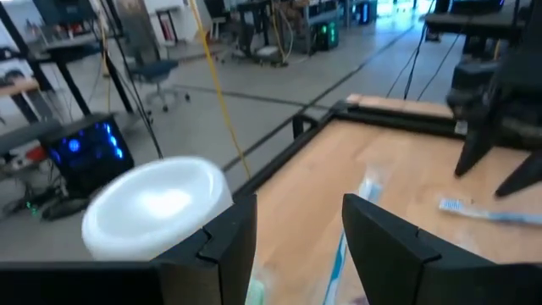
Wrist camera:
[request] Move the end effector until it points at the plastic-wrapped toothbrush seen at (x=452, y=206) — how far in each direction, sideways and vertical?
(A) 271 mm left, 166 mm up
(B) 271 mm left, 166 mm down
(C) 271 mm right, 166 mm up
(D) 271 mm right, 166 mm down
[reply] D
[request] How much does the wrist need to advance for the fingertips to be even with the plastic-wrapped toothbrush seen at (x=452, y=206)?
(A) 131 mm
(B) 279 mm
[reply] B
